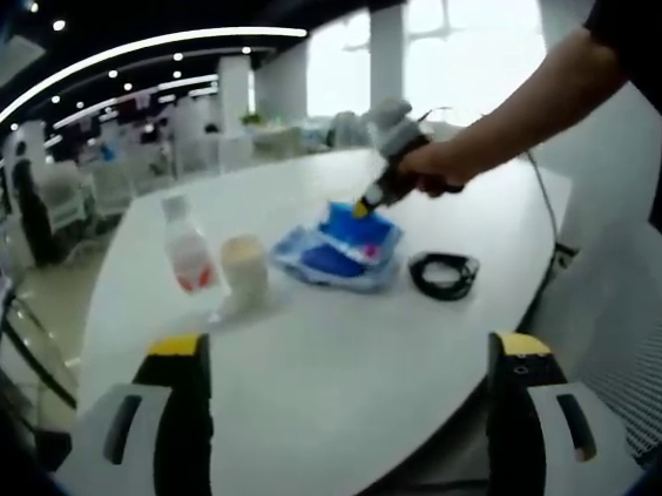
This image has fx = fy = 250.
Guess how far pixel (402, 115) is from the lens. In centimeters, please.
Roughly 27.9 cm.
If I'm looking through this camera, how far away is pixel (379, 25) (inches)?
90.6 in from the camera.
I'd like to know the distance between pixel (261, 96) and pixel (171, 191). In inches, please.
Just about 225.8 in.
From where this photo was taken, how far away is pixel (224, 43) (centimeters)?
Approximately 343.3 cm.
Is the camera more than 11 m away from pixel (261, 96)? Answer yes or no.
no
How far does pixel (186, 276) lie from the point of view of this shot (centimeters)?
Roughly 25.3 cm.
